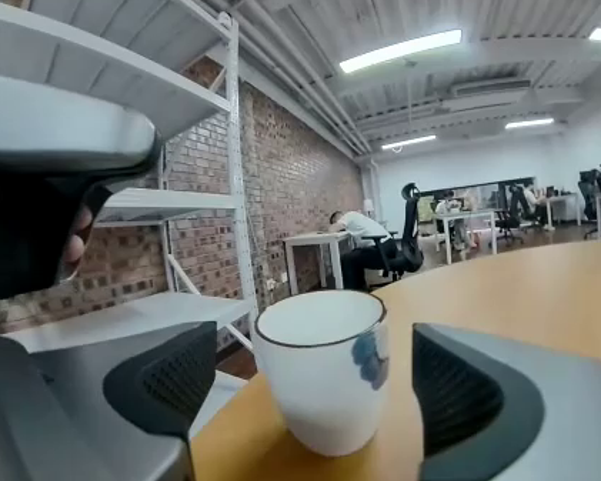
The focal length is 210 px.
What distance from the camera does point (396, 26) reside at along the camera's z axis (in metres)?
1.496

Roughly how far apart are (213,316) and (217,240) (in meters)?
0.874

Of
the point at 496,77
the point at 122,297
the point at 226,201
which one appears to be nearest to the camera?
the point at 226,201

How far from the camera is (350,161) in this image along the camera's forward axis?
4.510 metres

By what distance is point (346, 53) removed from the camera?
198.0 cm

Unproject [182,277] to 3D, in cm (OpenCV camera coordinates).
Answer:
(-62.9, 20.4, 107.7)

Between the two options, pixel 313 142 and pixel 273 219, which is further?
pixel 313 142

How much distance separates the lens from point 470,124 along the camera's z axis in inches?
129.88

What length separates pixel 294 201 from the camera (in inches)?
94.58

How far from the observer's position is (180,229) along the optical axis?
1.238 meters

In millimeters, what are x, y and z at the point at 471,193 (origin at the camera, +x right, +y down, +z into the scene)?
(3576, -928, 3638)

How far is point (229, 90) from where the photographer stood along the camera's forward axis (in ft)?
2.611

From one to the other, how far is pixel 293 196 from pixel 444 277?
6.894 ft

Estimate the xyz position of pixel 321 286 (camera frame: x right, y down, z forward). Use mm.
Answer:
(261, 569, 2637)

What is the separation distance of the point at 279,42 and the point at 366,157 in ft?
10.406

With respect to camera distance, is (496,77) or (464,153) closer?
(496,77)

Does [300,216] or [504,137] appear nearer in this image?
[300,216]

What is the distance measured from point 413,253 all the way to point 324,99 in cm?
235.5

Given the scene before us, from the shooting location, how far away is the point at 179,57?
823 millimetres

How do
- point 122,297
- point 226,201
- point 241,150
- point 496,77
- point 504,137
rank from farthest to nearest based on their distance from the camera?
point 504,137 → point 496,77 → point 241,150 → point 122,297 → point 226,201

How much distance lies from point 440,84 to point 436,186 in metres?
2.038

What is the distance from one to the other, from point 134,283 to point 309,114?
2.945m

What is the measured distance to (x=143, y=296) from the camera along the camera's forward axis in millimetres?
1010
